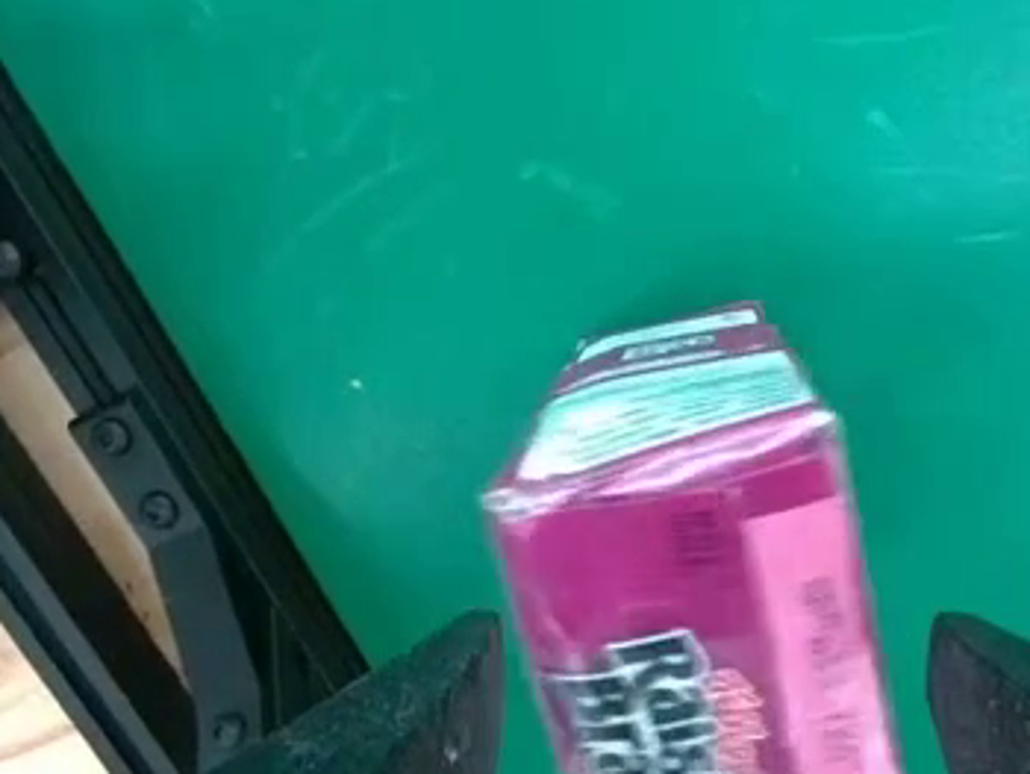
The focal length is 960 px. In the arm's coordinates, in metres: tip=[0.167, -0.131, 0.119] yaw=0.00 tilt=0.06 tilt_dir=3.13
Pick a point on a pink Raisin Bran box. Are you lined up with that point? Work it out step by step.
Pink Raisin Bran box: pixel (666, 504)
Spot straight below the gripper: (720, 651)
Offset right in the image: about -0.006 m
Offset up in the image: about 0.019 m
Image right, in the arm's axes = (cos(yaw), sin(yaw)) = (cos(0.00), sin(0.00)) = (1.000, 0.000)
Image up, in the arm's axes = (-sin(yaw), cos(yaw)) = (0.000, 1.000)
Move = offset right * image right + offset up * image up = -0.006 * (1.000, 0.000) + 0.019 * (0.000, 1.000) = (-0.006, 0.019) m
Target = tip + move = (0.167, -0.131) + (-0.006, 0.019) = (0.161, -0.112) m
Distance to move = sqrt((-0.006)^2 + 0.019^2) = 0.01992 m
Lined up (within 0.02 m)? 0.01992 < 0.02, so yes
